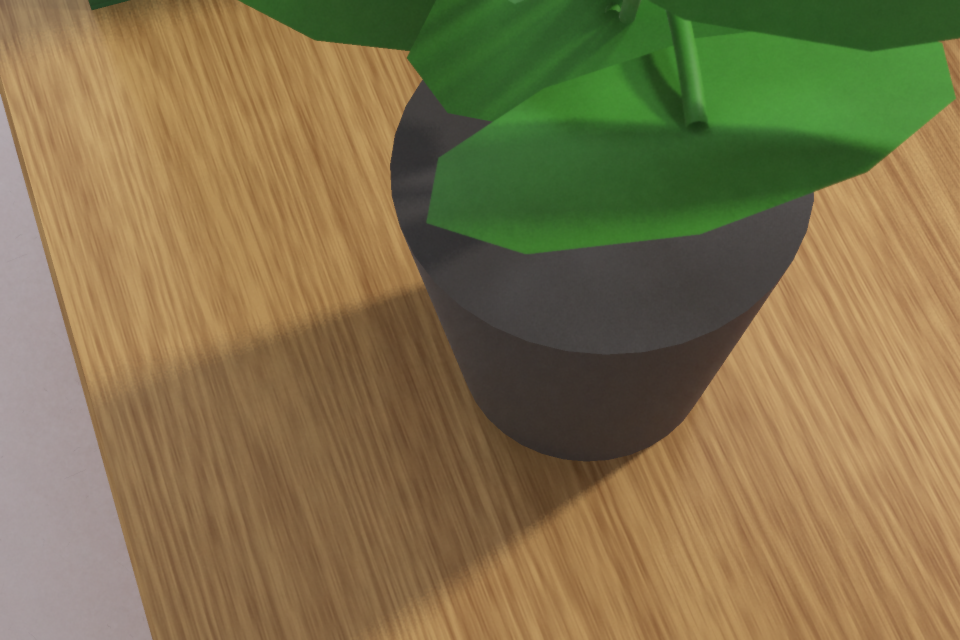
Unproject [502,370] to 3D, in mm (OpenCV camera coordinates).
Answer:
(6, 14, 492)

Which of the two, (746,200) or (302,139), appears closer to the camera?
(746,200)

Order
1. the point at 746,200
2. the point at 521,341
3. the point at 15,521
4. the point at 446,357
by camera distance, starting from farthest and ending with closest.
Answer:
1. the point at 15,521
2. the point at 446,357
3. the point at 521,341
4. the point at 746,200

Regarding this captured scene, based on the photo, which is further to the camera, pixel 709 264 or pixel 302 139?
pixel 302 139

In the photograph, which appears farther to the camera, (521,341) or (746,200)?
(521,341)

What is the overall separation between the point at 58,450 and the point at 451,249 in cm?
82.0

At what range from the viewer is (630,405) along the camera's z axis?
501mm

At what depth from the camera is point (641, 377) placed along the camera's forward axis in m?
0.477

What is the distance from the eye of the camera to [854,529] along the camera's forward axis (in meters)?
0.545

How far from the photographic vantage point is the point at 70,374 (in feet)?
4.128

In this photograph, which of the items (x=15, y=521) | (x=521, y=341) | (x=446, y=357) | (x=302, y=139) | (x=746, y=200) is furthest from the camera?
(x=15, y=521)

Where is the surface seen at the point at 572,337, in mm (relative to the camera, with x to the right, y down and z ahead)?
(25, 5, 457)

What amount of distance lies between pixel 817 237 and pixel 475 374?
148 mm

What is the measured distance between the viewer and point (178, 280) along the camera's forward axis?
0.591 m

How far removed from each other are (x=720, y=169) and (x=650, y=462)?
0.920 ft

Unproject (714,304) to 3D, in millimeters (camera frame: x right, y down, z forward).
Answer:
(63, -4, 462)

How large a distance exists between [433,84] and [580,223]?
143 mm

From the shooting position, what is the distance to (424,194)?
0.480 m

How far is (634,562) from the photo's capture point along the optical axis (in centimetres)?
54.0

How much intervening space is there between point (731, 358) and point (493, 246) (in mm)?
135

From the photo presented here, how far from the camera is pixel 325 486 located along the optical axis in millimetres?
553

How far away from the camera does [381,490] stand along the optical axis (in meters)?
0.552

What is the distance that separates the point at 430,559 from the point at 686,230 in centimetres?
28.6
